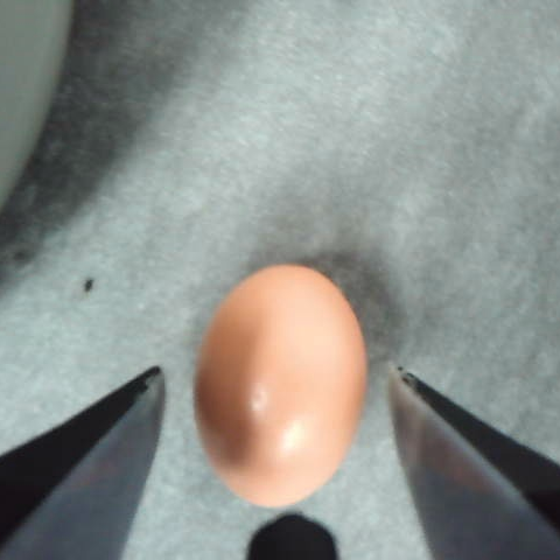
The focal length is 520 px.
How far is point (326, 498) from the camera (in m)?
0.152
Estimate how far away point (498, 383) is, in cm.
15.1
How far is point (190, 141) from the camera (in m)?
0.161
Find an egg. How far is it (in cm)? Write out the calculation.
Pixel: (280, 384)
Edges: (262, 506), (297, 265)
Size in pixels = sqrt((297 - 262)^2 + (506 - 265)^2) = 244 px
Real size ≈ 5.9 cm
Depth = focal length * real size / size in pixels = 520 * 5.9 / 244 = 12.6 cm
